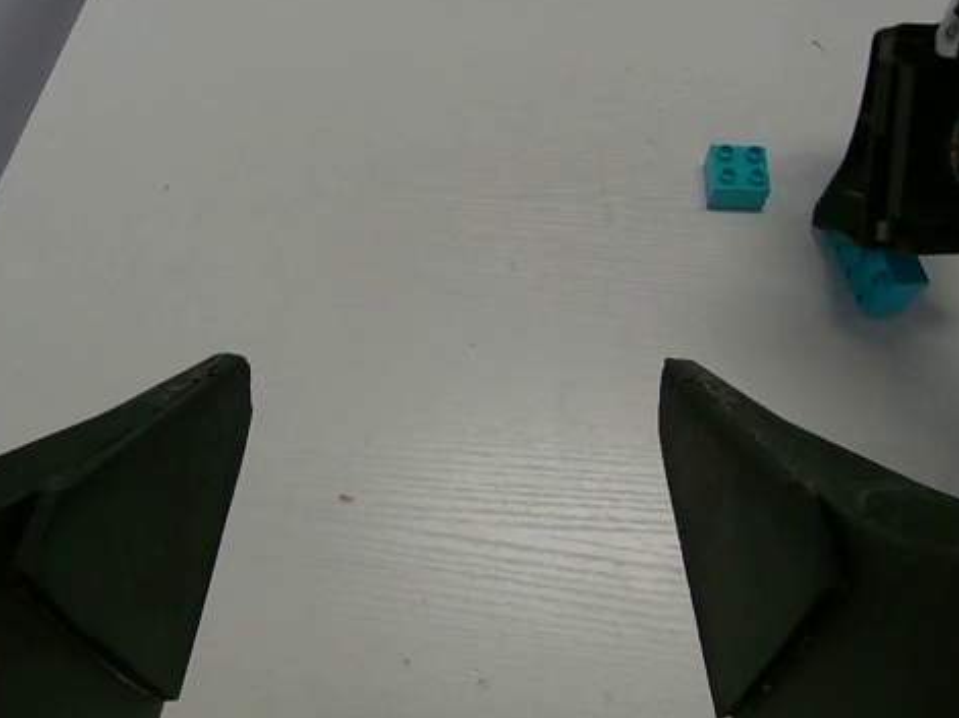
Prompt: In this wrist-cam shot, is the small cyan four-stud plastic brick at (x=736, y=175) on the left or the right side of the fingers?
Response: right

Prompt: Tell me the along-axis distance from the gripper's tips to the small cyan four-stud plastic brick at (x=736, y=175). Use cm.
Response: roughly 24.7 cm

